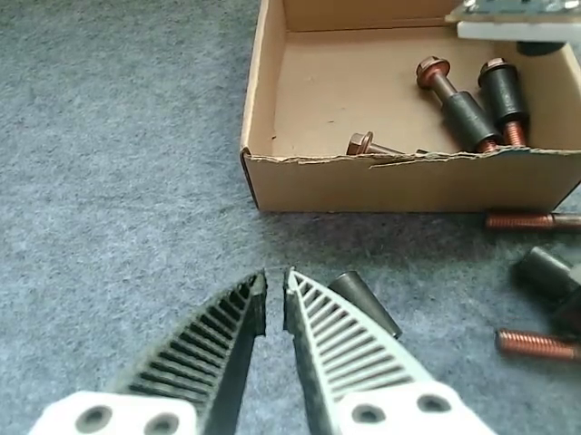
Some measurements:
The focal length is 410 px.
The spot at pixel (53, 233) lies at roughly 23.0 cm from the camera.
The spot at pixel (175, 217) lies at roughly 22.6 cm from the camera.
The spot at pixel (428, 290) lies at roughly 19.0 cm from the camera.
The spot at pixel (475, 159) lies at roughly 16.8 cm from the camera.
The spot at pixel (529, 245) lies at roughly 19.6 cm from the camera.
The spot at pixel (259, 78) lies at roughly 20.1 cm from the camera.
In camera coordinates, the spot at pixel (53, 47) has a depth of 31.9 cm.
